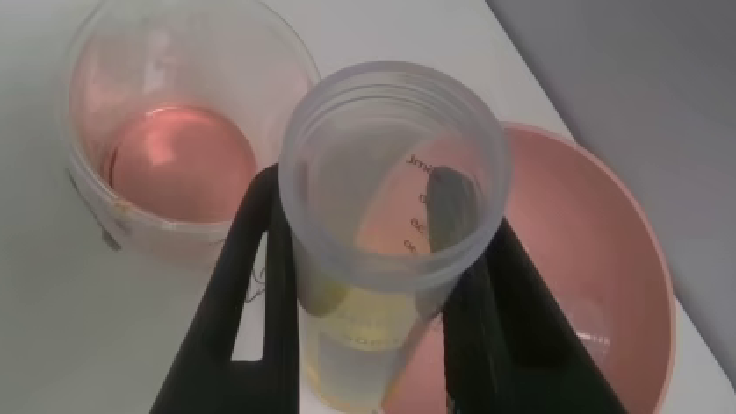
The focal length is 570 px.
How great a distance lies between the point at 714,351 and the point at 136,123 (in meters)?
0.356

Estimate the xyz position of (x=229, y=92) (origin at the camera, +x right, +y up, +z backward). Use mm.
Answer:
(-68, 56, -274)

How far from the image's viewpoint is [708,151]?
0.960 feet

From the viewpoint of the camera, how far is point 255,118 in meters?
0.280

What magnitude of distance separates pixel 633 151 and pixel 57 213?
0.977 ft

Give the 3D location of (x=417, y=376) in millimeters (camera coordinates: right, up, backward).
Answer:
(23, -82, -280)

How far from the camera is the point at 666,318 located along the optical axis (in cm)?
25.8

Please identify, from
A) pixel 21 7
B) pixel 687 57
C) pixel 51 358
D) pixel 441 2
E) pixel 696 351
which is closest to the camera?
pixel 51 358

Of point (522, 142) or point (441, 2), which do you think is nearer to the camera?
point (522, 142)

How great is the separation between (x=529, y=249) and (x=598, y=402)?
0.230 m

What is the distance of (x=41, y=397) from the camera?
0.225 m

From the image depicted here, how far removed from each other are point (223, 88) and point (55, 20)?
3.31 inches

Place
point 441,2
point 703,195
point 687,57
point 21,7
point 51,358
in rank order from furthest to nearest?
point 441,2
point 703,195
point 687,57
point 21,7
point 51,358

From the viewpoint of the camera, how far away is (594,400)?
0.246 ft

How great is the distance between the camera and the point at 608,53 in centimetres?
30.5

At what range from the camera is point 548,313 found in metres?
0.086

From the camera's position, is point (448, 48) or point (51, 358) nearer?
point (51, 358)

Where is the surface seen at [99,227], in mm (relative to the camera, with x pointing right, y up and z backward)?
(-121, -9, -246)

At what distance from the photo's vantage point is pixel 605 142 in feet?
1.114

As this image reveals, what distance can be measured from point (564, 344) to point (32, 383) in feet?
0.744

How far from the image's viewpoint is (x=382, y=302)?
0.316ft

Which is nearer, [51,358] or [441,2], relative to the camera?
[51,358]

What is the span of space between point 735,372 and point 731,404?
2.1 centimetres
